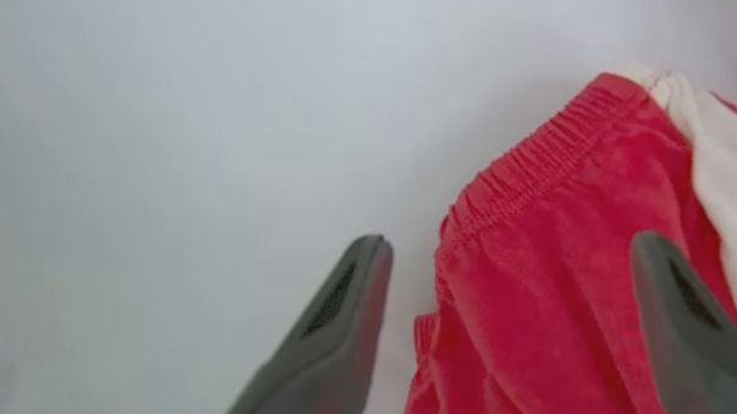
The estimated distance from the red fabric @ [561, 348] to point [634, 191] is 4 centimetres.
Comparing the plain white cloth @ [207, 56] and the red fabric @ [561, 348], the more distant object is the plain white cloth.
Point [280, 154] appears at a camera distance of 21 centimetres.
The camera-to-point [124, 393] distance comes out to 21 centimetres.
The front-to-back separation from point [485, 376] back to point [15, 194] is 7 centimetres.
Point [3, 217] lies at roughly 21 centimetres from the camera.
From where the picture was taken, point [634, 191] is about 13 centimetres away.
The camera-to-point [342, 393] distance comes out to 9 centimetres.
